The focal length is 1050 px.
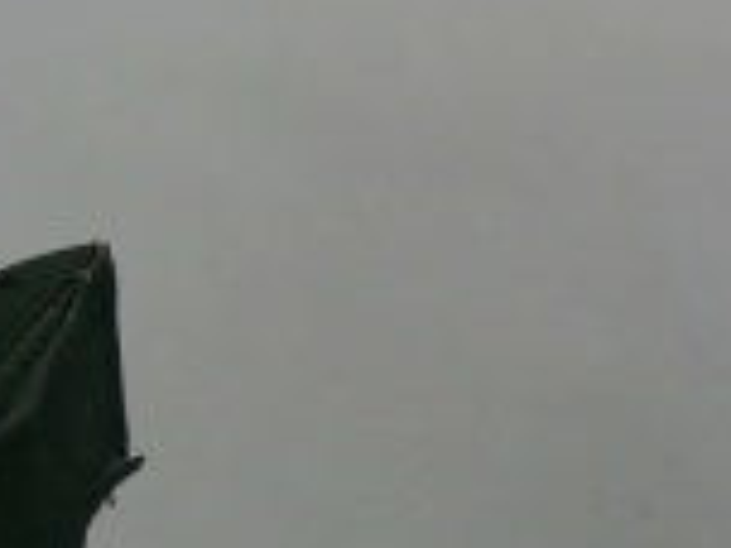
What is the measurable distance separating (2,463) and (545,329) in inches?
5.29

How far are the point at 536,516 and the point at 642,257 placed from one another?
0.06 m

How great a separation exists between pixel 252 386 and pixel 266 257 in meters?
0.03

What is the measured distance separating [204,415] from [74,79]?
88mm

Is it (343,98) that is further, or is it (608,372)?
(343,98)

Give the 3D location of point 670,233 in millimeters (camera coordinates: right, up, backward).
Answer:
(61, 8, -204)

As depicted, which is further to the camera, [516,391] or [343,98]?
[343,98]

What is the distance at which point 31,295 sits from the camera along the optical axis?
86mm

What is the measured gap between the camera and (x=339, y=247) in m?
0.20

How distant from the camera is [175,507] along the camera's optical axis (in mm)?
176

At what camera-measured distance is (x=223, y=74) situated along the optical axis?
9.02 inches

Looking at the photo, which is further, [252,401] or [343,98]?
[343,98]

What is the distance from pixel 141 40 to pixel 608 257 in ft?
0.37

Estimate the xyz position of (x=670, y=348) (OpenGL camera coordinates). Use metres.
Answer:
(0.056, -0.014, -0.190)

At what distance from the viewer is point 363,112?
22.3 centimetres

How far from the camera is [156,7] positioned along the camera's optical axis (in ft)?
0.79

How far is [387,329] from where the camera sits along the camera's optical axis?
19.4 cm

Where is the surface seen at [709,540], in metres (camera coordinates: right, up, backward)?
(0.057, -0.044, -0.171)

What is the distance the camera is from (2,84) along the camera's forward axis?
0.751ft

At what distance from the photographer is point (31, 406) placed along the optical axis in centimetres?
7.6

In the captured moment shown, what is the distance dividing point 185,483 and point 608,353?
0.08 metres
